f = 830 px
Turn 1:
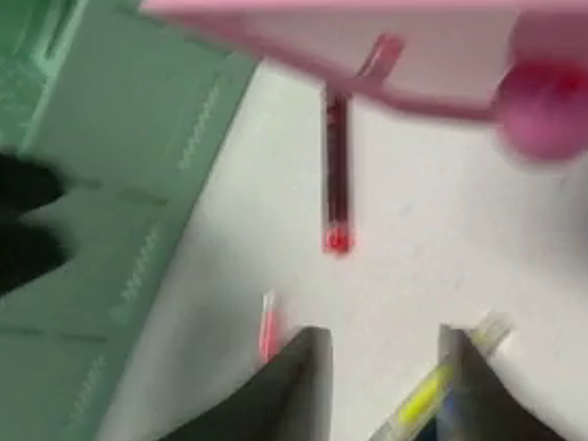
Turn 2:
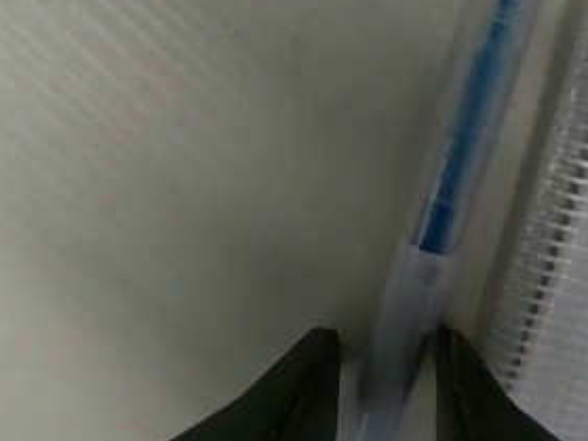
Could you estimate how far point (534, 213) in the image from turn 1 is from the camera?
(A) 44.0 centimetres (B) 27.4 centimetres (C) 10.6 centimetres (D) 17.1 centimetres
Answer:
B
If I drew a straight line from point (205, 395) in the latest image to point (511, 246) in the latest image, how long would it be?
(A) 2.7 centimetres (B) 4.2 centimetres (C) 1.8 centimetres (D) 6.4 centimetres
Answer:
D
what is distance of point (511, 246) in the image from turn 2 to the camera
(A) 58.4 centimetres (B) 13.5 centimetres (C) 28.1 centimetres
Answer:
B
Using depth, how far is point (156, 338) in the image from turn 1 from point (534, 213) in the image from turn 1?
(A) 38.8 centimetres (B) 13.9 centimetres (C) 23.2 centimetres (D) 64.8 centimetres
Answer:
C
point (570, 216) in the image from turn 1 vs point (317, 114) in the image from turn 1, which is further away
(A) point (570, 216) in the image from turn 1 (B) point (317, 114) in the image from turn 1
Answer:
B
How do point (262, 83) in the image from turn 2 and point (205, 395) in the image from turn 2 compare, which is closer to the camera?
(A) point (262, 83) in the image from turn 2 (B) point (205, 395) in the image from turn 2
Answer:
A
